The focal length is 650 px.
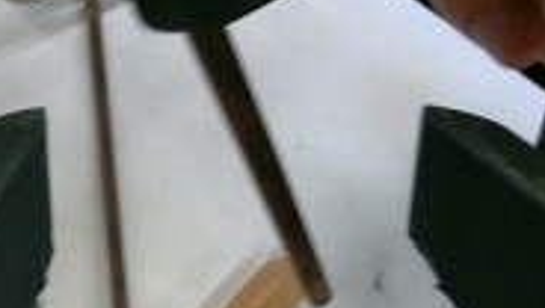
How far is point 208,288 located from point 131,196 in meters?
0.044

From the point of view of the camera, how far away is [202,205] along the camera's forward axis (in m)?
0.252

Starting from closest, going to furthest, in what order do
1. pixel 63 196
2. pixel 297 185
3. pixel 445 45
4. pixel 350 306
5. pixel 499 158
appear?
1. pixel 499 158
2. pixel 63 196
3. pixel 350 306
4. pixel 297 185
5. pixel 445 45

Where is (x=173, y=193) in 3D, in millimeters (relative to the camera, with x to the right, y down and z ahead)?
(-39, 15, 248)

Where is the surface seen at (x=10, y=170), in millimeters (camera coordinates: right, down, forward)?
(-40, 3, 93)

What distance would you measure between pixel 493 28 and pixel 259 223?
0.167 m

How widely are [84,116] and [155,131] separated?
0.031 meters

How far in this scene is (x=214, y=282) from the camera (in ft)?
0.762

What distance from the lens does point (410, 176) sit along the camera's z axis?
33.4cm

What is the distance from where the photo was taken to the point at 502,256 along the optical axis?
10.2cm

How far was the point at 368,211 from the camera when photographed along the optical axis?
0.300 meters

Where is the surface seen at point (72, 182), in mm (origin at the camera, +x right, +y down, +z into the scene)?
(-73, 10, 227)

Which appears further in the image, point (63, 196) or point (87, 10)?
point (87, 10)

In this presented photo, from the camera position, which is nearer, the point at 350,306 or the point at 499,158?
the point at 499,158

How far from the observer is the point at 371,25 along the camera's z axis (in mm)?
422

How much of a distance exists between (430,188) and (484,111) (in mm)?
315

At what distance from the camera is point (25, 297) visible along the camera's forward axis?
102mm

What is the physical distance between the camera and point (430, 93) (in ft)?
1.313

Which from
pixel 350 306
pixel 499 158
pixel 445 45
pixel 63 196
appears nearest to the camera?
pixel 499 158

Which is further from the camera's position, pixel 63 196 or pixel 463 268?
pixel 63 196

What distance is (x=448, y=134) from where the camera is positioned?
115 millimetres

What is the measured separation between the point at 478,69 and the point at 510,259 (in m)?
0.375

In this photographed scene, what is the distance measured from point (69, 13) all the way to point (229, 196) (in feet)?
0.372
